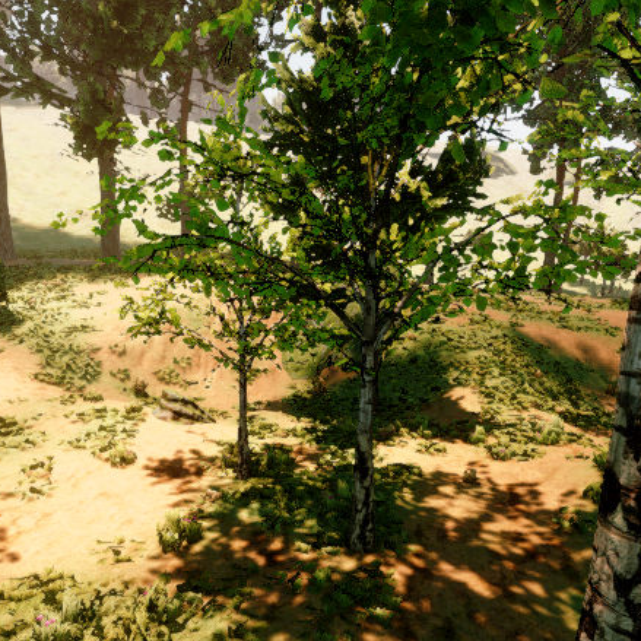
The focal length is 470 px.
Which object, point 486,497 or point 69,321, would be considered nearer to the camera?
point 486,497

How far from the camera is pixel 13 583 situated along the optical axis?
5759mm

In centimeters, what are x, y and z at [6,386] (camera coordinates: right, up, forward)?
(-942, -199, 1331)

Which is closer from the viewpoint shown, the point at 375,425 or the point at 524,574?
the point at 524,574

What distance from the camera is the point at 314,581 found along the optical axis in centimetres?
599

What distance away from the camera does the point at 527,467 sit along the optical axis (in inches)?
403

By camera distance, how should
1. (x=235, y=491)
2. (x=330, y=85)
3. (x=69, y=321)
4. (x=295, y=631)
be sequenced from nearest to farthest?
1. (x=295, y=631)
2. (x=235, y=491)
3. (x=330, y=85)
4. (x=69, y=321)

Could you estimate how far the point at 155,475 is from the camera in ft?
30.9

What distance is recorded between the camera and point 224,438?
11.5 meters

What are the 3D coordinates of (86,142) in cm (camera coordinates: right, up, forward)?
(-1206, 903, 2419)

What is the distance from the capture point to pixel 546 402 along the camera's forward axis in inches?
606

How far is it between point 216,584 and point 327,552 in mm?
1701

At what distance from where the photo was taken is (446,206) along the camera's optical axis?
1323 cm

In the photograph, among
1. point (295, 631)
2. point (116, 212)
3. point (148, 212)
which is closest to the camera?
point (295, 631)

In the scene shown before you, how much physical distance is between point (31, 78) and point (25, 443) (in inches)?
920

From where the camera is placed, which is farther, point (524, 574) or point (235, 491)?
point (235, 491)

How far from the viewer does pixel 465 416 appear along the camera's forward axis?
47.1 ft

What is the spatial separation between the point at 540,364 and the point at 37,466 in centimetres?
1692

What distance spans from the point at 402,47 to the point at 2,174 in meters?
31.6

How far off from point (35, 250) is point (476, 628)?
122 feet

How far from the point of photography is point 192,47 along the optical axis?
2821 cm

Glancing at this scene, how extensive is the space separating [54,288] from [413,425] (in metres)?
18.4

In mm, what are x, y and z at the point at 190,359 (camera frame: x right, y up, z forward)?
(-5224, -1631, 18270)
